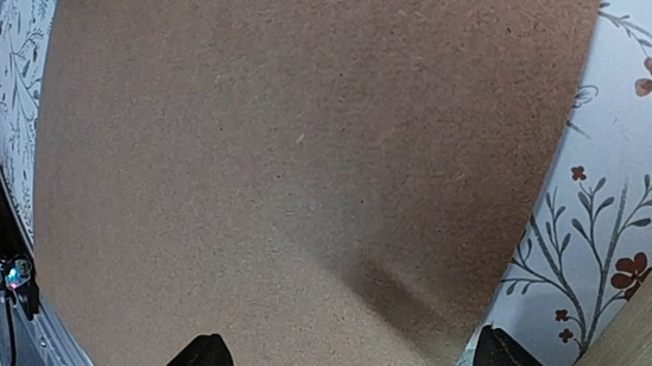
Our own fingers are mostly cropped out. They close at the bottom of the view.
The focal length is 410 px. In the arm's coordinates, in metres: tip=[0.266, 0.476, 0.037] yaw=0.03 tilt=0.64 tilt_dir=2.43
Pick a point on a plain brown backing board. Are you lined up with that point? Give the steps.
Plain brown backing board: at (314, 68)
Spot straight below the gripper: (390, 317)
Offset right in the image ≈ -0.024 m
Offset up in the image ≈ 0.077 m
Image right, in the arm's axes = (cos(yaw), sin(yaw)) = (cos(0.03), sin(0.03)) = (1.000, 0.030)
Image up, in the arm's axes = (-sin(yaw), cos(yaw)) = (-0.030, 1.000)
Move = offset right × image right + offset up × image up = -0.024 × (1.000, 0.030) + 0.077 × (-0.030, 1.000) = (-0.026, 0.076) m
Target = tip + move = (0.266, 0.476) + (-0.026, 0.076) = (0.240, 0.552) m
Length of the move = √((-0.026)² + 0.076²) = 0.080 m
Lined up (within 0.02 m)? 0.080 ≥ 0.02, so no
